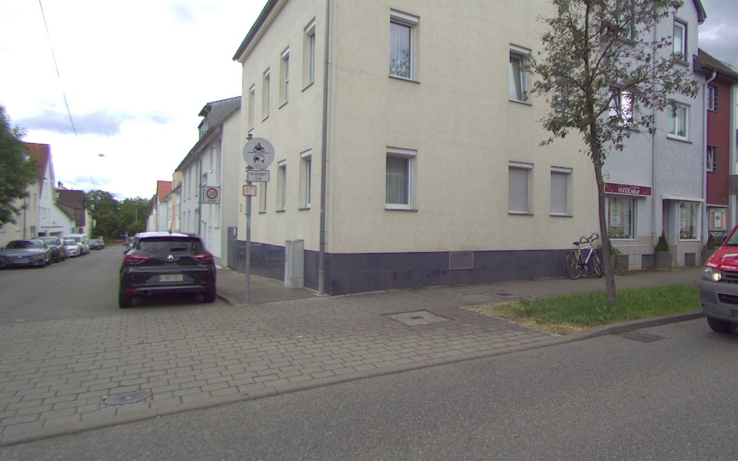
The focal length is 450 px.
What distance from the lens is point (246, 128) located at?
1622 centimetres

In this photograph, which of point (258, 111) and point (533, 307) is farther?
point (258, 111)

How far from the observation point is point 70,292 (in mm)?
11231

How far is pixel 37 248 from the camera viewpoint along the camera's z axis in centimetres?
2352

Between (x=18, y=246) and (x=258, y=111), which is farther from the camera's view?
(x=18, y=246)

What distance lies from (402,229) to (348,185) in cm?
163

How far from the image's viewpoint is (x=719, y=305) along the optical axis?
657 cm

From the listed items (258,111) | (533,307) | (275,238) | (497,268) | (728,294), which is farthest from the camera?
(258,111)

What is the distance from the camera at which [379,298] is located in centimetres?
862

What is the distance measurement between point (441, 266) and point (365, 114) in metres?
3.86

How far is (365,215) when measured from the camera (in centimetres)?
975

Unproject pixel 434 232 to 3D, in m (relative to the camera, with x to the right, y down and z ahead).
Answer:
(1.56, 0.05, 10.61)

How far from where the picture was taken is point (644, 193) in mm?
15150

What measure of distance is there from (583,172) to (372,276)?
7620mm

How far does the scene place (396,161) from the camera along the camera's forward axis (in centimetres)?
1073

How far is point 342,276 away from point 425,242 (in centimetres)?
218

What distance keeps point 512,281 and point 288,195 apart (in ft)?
20.1

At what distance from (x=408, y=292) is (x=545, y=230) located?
5.38 metres

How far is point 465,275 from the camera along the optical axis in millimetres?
11099

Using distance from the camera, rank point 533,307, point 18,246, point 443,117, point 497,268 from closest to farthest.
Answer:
point 533,307, point 443,117, point 497,268, point 18,246

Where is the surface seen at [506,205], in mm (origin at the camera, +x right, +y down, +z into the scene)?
(3714, -652, 11963)

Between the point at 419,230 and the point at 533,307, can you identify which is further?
the point at 419,230

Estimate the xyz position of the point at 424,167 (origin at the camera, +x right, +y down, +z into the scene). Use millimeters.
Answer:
(1318, -1419, 10443)
